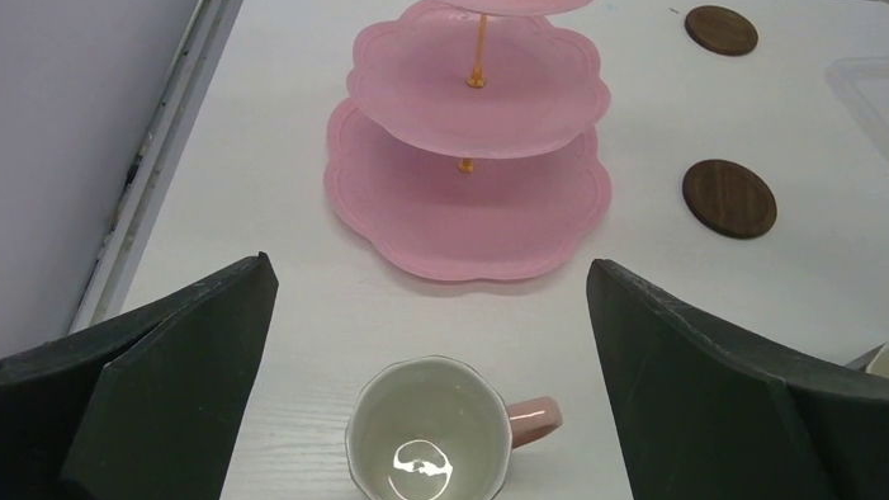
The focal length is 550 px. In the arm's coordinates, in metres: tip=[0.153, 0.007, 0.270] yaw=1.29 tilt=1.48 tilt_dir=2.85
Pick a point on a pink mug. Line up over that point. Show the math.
Pink mug: at (438, 447)
Spot straight below the gripper: (415, 442)
Gap right in the image ≈ 0.015 m
Gap up in the image ≈ -0.001 m
Image right, in the arm's axes = (cos(yaw), sin(yaw)) = (cos(1.29), sin(1.29)) = (0.277, 0.961)
Image up, in the arm's axes = (-sin(yaw), cos(yaw)) = (-0.961, 0.277)
Move = gap right × image right + gap up × image up = 0.015 × (0.277, 0.961) + (-0.001) × (-0.961, 0.277) = (0.005, 0.014) m
Goal = tip + move = (0.153, 0.007) + (0.005, 0.014) = (0.158, 0.021) m
Length of the move = √(0.005² + 0.014²) = 0.015 m
Lined up before the move (within 0.02 m)? 0.015 < 0.02, so yes
